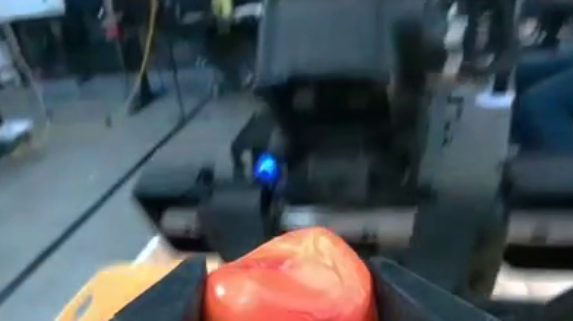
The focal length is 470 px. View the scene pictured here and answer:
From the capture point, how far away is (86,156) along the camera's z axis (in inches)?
144.53

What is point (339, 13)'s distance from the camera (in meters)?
0.16

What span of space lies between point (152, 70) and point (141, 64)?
125 millimetres

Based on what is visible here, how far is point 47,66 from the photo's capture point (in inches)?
198.04

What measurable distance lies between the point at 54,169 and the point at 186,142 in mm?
1035

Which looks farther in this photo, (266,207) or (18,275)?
(18,275)

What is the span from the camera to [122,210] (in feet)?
9.02

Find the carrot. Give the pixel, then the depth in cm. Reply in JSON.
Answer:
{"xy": [288, 315], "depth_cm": 8.6}

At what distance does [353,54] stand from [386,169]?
52 mm

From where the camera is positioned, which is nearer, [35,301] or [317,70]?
[317,70]

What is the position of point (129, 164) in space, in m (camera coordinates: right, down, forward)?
(-1.168, 0.028, 3.430)

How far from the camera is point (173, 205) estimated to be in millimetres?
205

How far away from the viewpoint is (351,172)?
191mm

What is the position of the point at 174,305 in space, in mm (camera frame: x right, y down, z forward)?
(-19, 25, 77)

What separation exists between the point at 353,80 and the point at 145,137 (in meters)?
3.92

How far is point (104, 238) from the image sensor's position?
2.48 m

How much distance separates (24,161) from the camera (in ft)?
12.28

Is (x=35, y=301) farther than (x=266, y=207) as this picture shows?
Yes
